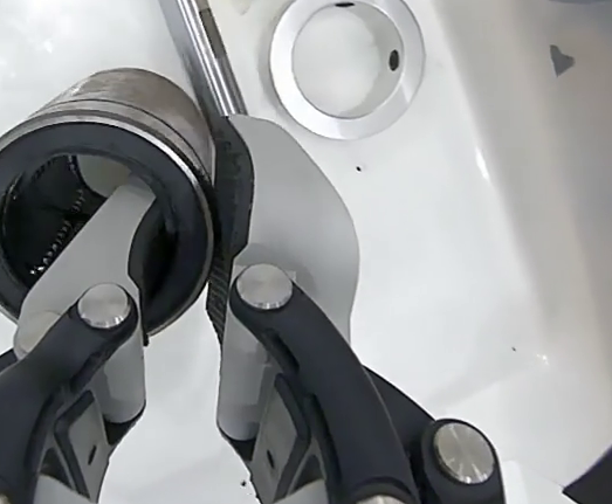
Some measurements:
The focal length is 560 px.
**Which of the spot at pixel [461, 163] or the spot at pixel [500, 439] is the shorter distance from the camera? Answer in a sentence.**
Weighing the spot at pixel [461, 163] against the spot at pixel [500, 439] for camera distance, the nearer is the spot at pixel [461, 163].

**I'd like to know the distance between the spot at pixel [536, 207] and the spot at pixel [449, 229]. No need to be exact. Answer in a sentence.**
The estimated distance from the spot at pixel [449, 229] to the spot at pixel [536, 207] is 33 mm.

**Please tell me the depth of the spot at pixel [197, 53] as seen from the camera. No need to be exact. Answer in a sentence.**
The distance between the lens and the spot at pixel [197, 53] is 163 mm.

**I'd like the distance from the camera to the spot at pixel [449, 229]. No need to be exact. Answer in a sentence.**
The distance between the lens and the spot at pixel [449, 229] is 211 mm.

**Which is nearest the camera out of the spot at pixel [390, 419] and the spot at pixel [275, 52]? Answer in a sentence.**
Comparing the spot at pixel [390, 419] with the spot at pixel [275, 52], the nearer to the camera is the spot at pixel [390, 419].

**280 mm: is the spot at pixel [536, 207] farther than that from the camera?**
No.

